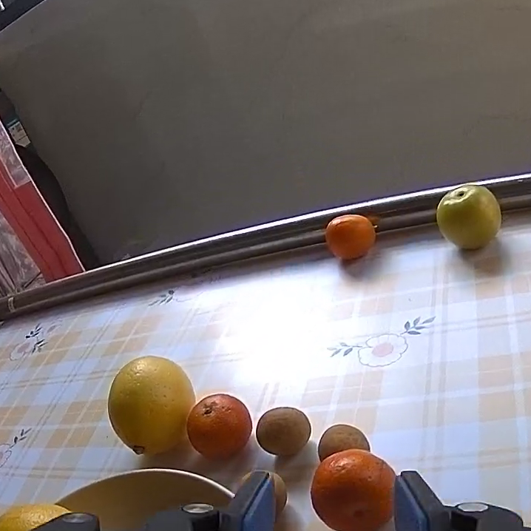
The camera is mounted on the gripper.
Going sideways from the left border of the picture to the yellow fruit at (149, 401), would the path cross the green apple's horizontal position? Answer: No
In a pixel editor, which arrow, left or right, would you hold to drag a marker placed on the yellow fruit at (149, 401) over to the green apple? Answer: Right
